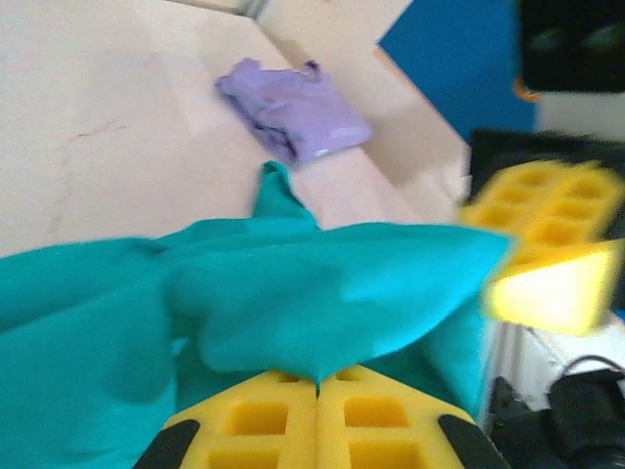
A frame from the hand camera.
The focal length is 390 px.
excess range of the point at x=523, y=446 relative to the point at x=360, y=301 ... 32.3 cm
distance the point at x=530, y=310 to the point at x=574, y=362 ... 69.7 cm
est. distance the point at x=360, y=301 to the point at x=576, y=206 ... 8.8 cm
